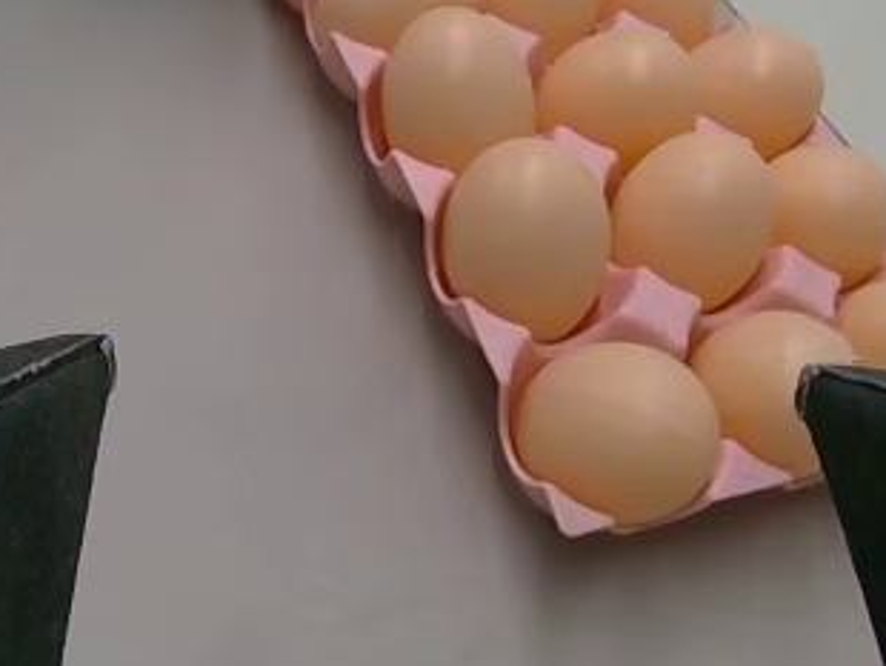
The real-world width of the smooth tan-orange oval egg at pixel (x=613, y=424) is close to 4cm.
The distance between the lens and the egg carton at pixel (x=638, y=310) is 26cm.
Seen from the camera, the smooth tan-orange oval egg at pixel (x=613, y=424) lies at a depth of 23cm.
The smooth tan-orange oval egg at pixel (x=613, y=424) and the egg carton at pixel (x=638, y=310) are 4cm apart.
